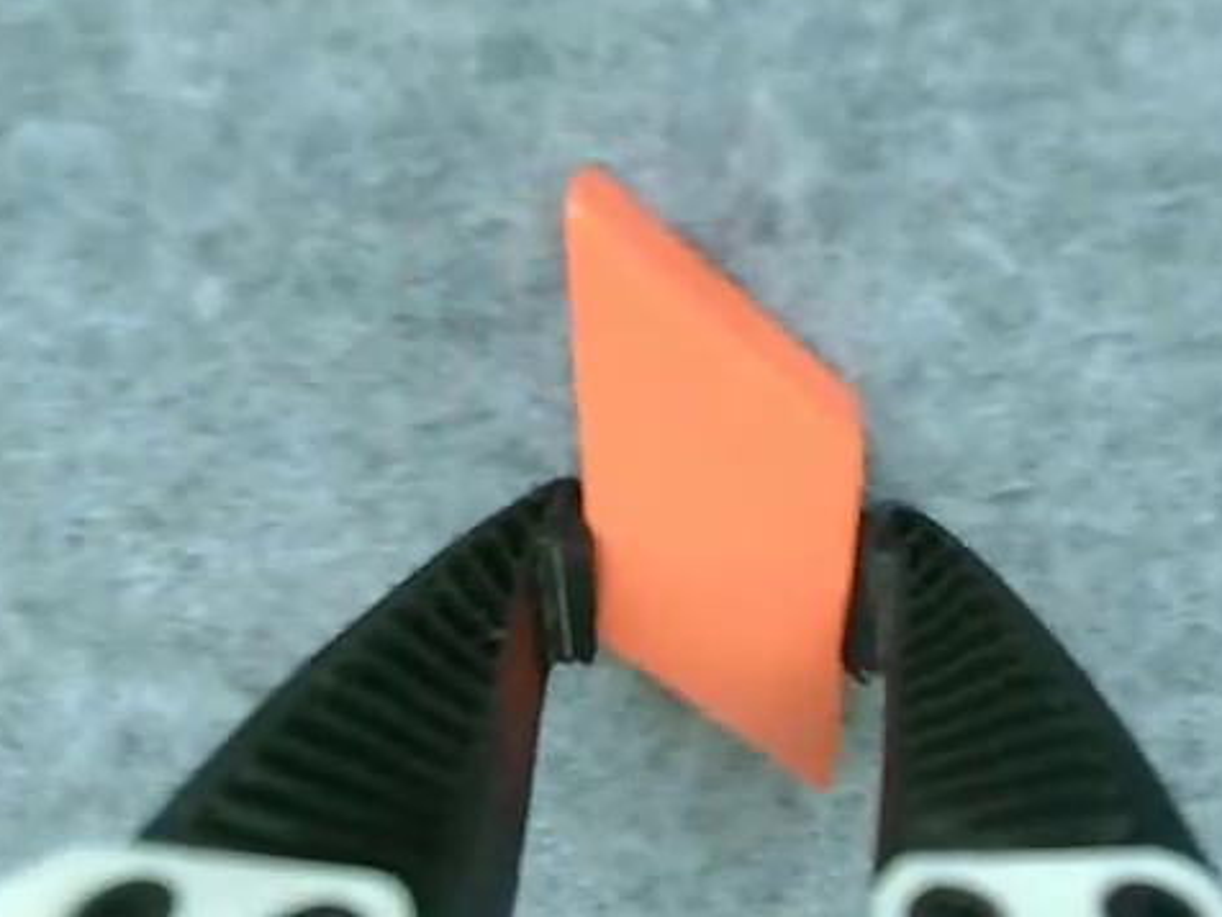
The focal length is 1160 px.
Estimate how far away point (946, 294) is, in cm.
11.4
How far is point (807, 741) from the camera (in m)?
0.12
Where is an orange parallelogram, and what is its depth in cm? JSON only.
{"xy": [717, 430], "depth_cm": 10.8}
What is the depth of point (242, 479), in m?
0.13
